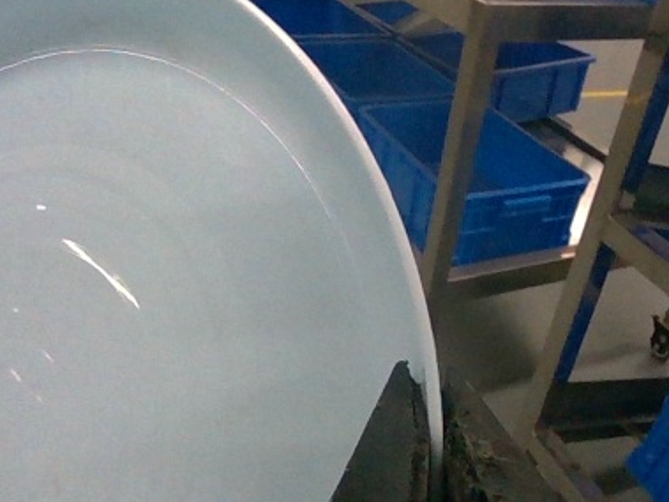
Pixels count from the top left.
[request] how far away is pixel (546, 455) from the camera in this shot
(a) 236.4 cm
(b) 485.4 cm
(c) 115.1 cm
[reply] (c) 115.1 cm
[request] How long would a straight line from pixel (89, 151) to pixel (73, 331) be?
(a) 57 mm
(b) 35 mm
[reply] (b) 35 mm
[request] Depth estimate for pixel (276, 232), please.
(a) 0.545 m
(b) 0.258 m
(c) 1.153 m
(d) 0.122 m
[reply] (d) 0.122 m
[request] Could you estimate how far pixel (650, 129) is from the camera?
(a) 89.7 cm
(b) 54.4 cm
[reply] (a) 89.7 cm
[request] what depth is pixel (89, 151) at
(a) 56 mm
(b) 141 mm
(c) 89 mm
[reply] (b) 141 mm
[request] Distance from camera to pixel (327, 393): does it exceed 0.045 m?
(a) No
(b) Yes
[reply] (b) Yes
